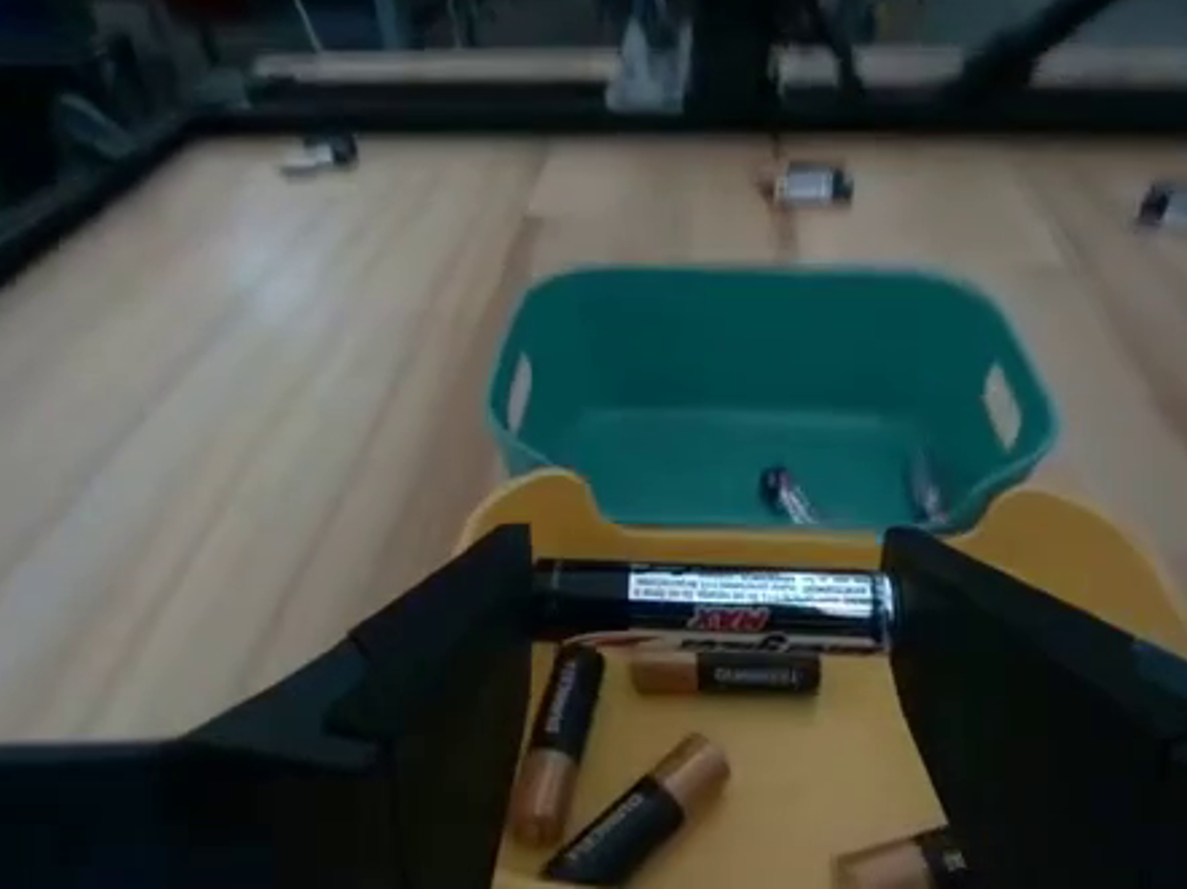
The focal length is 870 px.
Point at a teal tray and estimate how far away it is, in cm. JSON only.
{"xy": [686, 377], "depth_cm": 31.3}
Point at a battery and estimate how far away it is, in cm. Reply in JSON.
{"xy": [608, 602], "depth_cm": 10.2}
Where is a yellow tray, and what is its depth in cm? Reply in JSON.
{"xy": [828, 793], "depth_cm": 20.7}
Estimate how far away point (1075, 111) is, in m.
0.530
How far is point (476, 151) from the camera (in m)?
0.557
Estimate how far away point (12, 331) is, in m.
0.398
